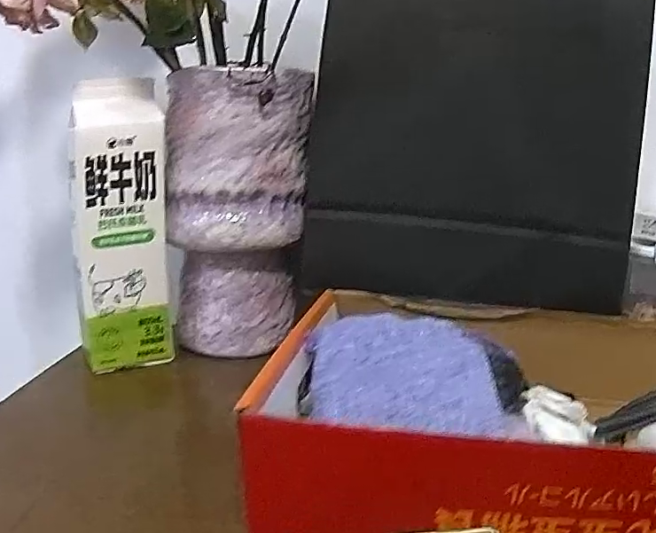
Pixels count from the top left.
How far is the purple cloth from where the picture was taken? Looks like 328 millimeters.
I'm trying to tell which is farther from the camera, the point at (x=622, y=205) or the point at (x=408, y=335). Farther: the point at (x=622, y=205)
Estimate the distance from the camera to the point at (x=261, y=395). The depth is 300 millimeters.
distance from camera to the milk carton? Somewhere near 505 millimeters.
